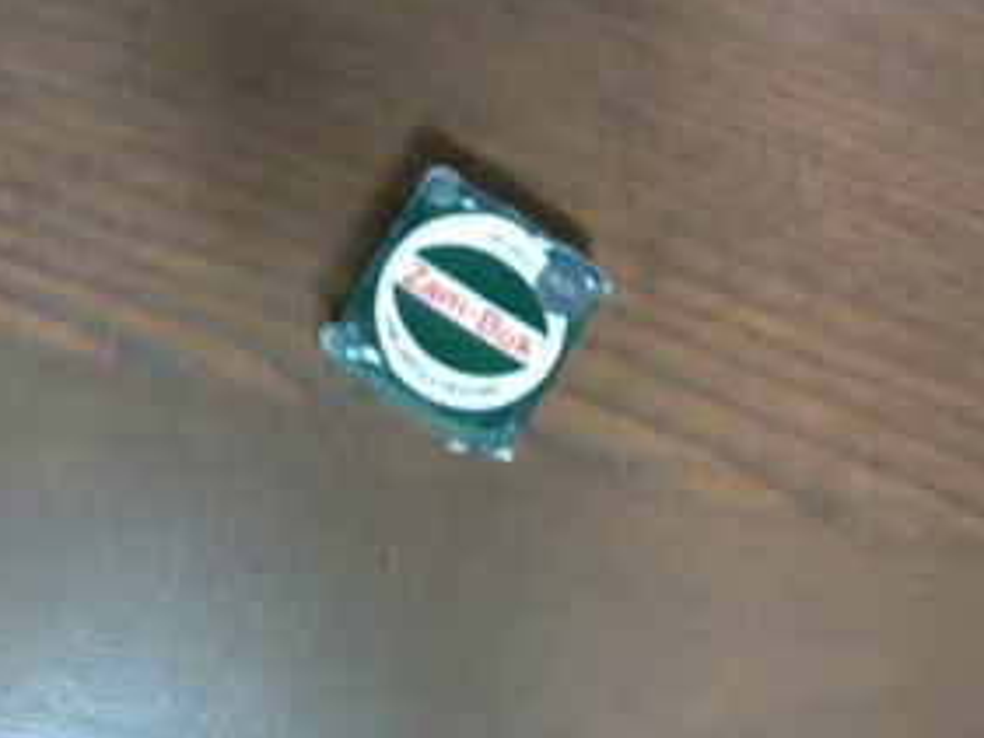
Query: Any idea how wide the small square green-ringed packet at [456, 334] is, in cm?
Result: about 6.0 cm
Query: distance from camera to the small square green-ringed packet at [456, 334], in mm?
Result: about 324 mm
